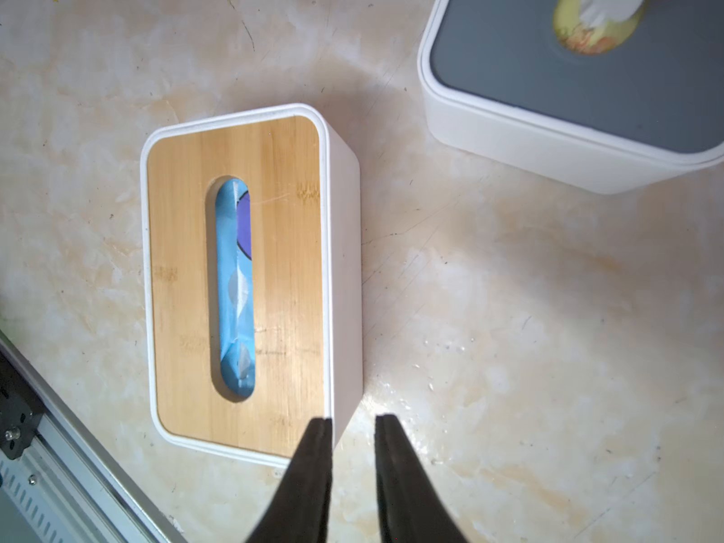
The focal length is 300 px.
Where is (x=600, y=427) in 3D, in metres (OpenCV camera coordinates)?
(0.136, 0.083, 0.181)

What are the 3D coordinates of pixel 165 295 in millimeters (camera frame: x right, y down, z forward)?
(-121, 14, 182)

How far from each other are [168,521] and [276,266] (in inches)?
10.61

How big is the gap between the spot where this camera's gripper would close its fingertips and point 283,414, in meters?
0.083

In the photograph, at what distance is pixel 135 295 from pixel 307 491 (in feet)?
0.909

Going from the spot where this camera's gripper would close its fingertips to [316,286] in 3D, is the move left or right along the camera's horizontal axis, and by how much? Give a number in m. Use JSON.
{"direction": "left", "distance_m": 0.020}

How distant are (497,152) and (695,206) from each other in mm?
102

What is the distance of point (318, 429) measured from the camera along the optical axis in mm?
88

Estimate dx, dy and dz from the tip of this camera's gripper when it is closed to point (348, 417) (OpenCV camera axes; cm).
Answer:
(-0.5, 3.1, 8.5)

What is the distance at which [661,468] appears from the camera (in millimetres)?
175

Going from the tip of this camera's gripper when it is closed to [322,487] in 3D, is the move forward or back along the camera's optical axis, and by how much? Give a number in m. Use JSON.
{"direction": "back", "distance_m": 0.025}

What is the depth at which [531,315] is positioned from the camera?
0.612ft

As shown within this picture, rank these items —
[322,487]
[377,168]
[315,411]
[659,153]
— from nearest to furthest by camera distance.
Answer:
[322,487] < [659,153] < [315,411] < [377,168]

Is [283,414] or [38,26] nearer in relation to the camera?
[283,414]

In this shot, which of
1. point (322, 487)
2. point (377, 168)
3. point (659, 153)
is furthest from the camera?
point (377, 168)

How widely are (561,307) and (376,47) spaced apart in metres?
0.191

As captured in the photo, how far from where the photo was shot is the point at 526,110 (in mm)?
129

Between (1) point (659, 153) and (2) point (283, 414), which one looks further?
(2) point (283, 414)

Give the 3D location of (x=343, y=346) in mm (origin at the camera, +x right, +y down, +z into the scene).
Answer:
(-11, 39, 172)

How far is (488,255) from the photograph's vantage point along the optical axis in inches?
7.50

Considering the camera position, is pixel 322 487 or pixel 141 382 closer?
pixel 322 487

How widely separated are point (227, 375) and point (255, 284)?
0.058 m

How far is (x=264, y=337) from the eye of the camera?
0.543ft

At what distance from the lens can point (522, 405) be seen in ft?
0.625

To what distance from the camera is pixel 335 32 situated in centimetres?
20.7

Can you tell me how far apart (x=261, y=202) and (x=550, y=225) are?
0.539 ft

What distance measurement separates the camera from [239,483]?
0.808 feet
